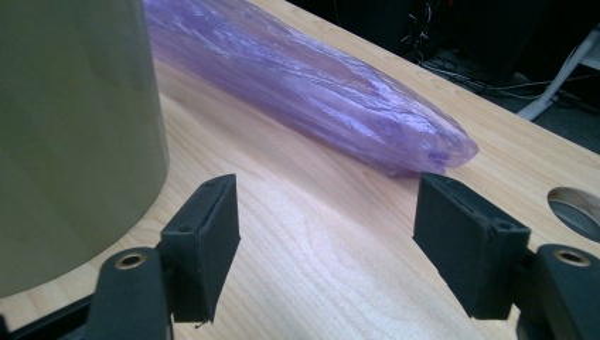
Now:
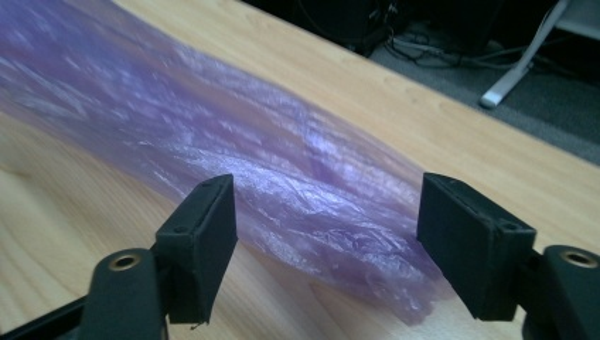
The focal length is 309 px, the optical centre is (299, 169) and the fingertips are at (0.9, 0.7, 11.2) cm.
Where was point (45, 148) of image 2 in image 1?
[191, 88]
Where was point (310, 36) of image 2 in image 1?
[361, 39]
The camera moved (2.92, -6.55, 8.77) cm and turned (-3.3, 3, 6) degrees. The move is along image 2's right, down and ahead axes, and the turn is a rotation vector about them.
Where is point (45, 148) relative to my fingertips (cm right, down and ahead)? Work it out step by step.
In image 1: (191, 88)
Lens distortion: small
Without the rotation = (191, 88) rotated by (3.3, -3, -6) degrees = (161, 80)
Disparity in x = 161 - 45 = 116 px
Pixels from centre = 161 - 299 = -138 px
Depth = (focal length * move right - pixels from centre * move ahead) / disparity = (309 * 2.92 - (-138) * 8.77) / 116 = (902.28 - (-1210.26)) / 116 = 2112.54 / 116 = 18.2 cm
Right of the camera ≈ -15.1 cm
Down from the camera ≈ -1.3 cm
Offset = (right, down, depth) - fingertips = (-15.1, -1.3, 18.2) - (0.9, 0.7, 11.2) = (-16.0, -2.0, 7.0) cm
Between the fingers? no
